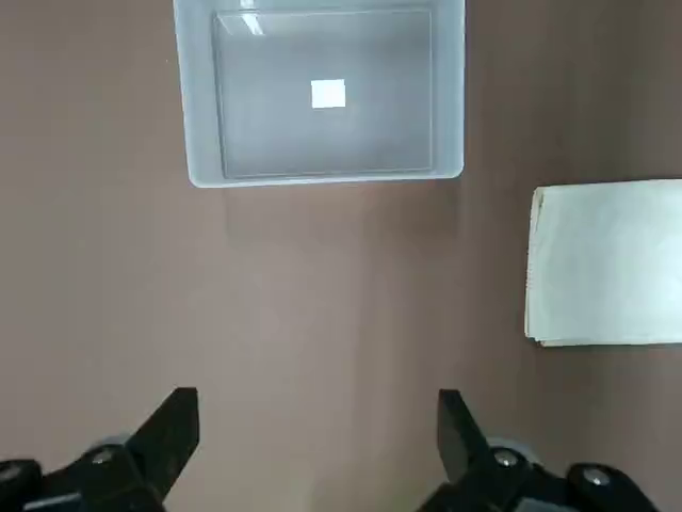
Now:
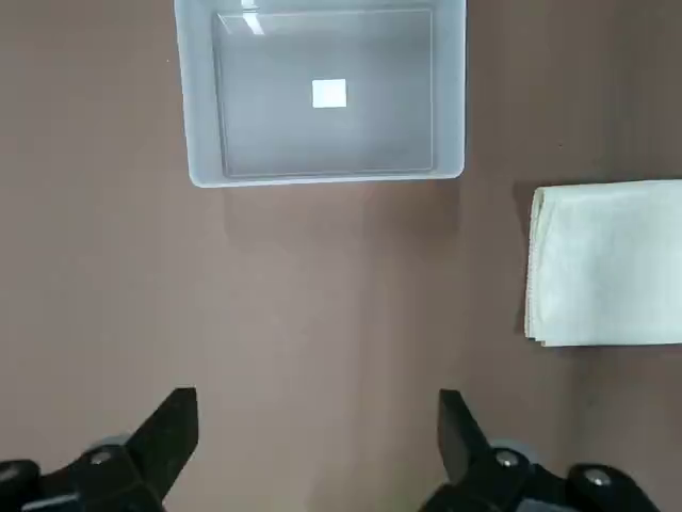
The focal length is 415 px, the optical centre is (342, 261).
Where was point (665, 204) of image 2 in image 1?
[663, 203]
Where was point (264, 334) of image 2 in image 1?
[264, 334]
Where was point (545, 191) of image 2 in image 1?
[544, 191]
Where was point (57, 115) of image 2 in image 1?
[55, 116]
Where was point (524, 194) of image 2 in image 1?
[525, 194]
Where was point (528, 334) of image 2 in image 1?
[527, 334]
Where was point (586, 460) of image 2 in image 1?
[585, 460]
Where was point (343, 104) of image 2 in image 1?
[342, 104]
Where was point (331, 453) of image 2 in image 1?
[331, 454]
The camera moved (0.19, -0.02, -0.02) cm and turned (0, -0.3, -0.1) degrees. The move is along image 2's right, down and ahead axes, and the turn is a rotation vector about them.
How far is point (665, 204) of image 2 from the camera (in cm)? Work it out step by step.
In image 1: (663, 203)
Lens distortion: small
Corrected for the turn = (663, 203) rotated by (0, 0.3, 0.1) degrees = (667, 203)
Parallax in x = 667 - 665 = 2 px, too small to triangulate
Depth by eye ≈ 57.8 cm
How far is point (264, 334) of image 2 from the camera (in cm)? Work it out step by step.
In image 1: (264, 334)
Lens distortion: small
Corrected for the turn = (264, 334) rotated by (0, 0.3, 0.1) degrees = (266, 334)
Parallax in x = 266 - 264 = 2 px, too small to triangulate
Depth by eye ≈ 62.1 cm
